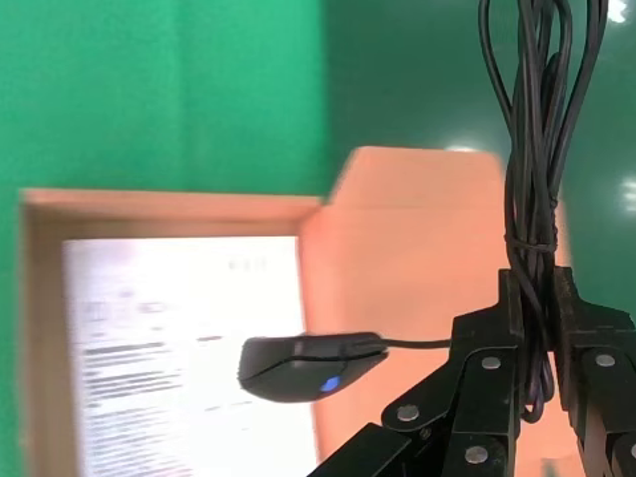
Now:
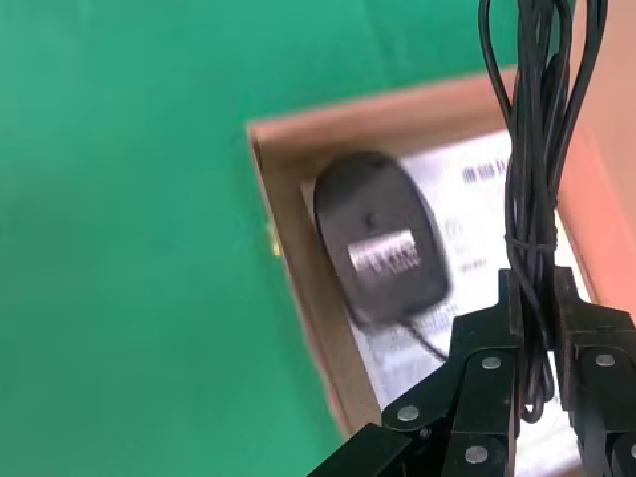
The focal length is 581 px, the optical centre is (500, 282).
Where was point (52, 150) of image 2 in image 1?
out of view
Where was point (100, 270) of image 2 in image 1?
out of view
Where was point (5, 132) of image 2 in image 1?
out of view
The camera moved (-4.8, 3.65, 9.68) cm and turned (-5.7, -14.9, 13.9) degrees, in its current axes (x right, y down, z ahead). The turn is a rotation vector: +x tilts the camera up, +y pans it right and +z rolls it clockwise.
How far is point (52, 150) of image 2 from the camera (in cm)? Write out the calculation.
Match in image 1: out of view, so can't triangulate
Depth by eye: about 28.7 cm
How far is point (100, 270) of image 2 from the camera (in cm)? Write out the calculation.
Match in image 1: out of view, so can't triangulate
Depth by eye: about 28.6 cm
